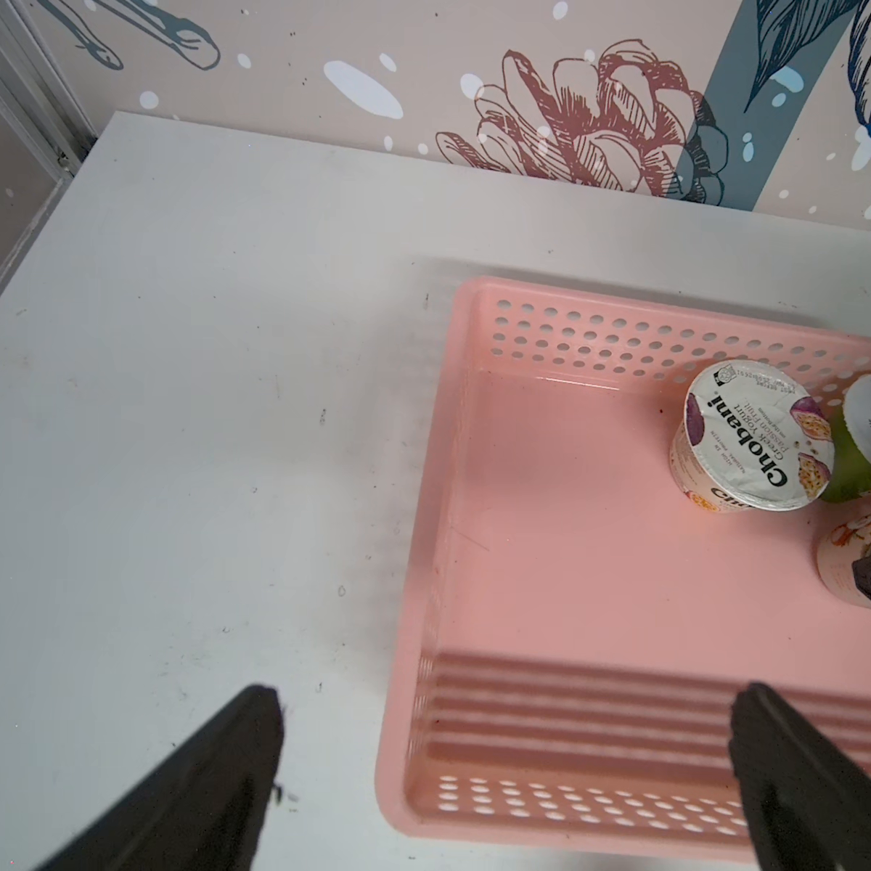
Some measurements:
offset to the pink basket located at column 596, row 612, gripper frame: Right by 5 cm, down by 14 cm and forward by 16 cm.
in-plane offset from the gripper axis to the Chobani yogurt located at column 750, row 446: Right by 15 cm and down by 6 cm.
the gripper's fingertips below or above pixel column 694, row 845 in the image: Above.
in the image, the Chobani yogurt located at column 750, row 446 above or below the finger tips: Above.
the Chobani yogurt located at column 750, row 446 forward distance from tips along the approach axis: 20 cm.
